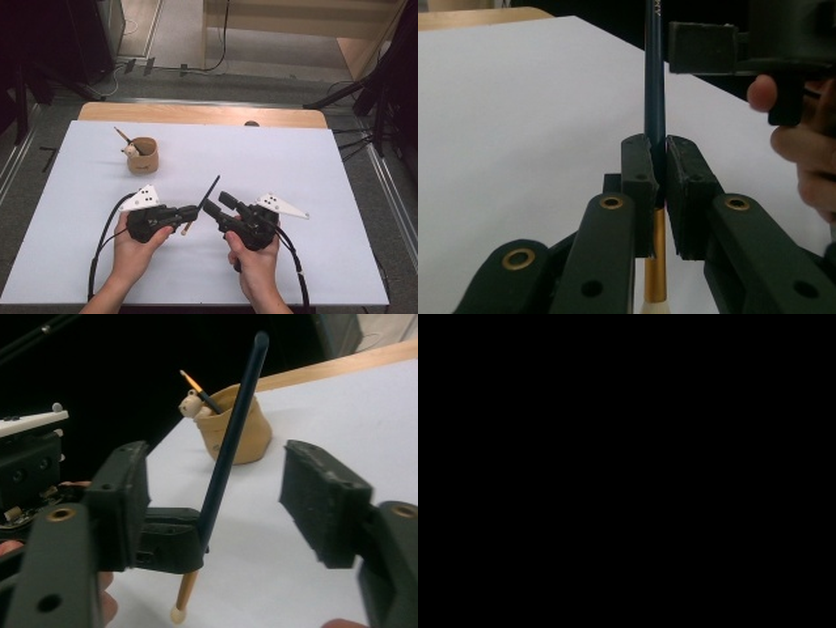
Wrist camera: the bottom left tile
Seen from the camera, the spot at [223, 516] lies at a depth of 0.31 m.
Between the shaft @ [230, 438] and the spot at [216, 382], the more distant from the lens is the spot at [216, 382].
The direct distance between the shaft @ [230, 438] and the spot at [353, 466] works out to 0.19 m.
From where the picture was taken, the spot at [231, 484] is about 0.34 m away.
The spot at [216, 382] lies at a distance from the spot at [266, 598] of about 1.34 m.
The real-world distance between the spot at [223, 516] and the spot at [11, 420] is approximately 0.21 m.
